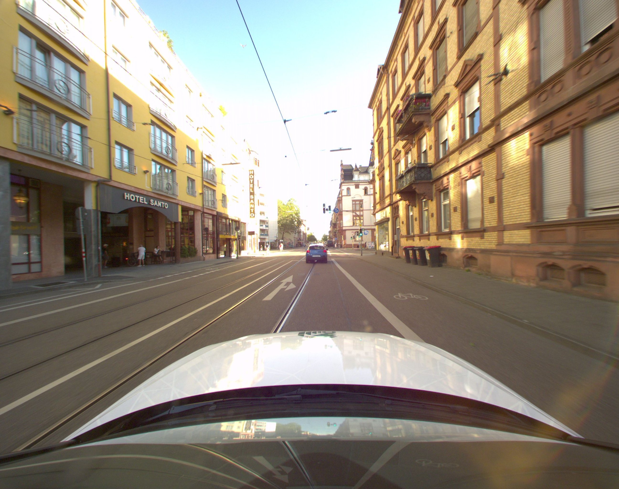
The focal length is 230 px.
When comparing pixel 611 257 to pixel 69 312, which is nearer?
pixel 611 257

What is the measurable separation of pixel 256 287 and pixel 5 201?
33.2 ft

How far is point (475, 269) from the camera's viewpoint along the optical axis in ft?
30.4

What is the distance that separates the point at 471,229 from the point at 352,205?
51.2 meters

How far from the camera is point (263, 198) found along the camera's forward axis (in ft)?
238

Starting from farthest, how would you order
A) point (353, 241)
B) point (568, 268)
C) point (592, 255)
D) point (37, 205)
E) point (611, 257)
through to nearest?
point (353, 241) > point (37, 205) > point (568, 268) > point (592, 255) > point (611, 257)

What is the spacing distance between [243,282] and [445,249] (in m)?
9.74

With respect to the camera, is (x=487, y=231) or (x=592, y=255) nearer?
(x=592, y=255)

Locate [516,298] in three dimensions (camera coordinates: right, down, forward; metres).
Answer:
(4.85, 1.29, 5.53)

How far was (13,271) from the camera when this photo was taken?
29.4 ft

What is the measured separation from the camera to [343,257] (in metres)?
25.1

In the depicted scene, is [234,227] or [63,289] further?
[234,227]

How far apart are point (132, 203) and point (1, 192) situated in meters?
6.00

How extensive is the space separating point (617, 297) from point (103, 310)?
1148 cm

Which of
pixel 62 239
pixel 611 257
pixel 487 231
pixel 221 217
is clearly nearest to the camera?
pixel 611 257

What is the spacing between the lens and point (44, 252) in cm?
1222

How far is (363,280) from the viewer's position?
9.22 m

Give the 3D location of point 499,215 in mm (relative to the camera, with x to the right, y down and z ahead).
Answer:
(6292, -943, 7857)

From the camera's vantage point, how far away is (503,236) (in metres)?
7.72

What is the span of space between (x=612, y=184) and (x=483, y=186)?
399 cm

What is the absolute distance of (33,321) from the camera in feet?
16.7

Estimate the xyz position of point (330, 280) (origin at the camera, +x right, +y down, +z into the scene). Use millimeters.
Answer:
(653, 1486, 9242)

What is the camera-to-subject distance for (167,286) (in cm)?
921
